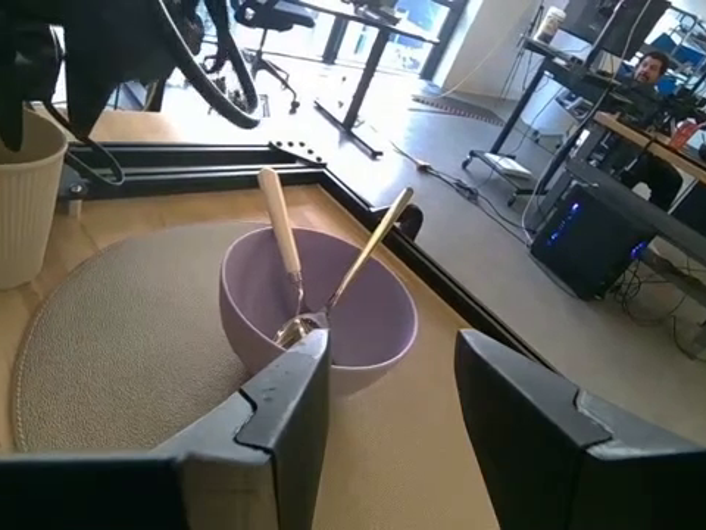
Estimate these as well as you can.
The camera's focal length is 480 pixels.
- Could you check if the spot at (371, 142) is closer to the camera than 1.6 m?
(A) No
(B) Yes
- (A)
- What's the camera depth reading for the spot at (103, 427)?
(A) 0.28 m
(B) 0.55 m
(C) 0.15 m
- (A)
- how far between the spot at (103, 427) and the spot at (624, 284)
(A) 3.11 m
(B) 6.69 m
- (A)
